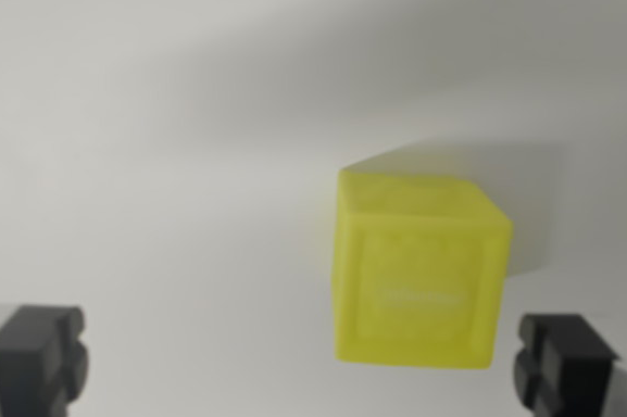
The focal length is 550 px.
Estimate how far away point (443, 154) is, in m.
0.23
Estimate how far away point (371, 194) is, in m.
0.20
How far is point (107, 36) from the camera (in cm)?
21.3
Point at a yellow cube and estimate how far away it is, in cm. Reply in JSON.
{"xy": [422, 249], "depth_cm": 17.9}
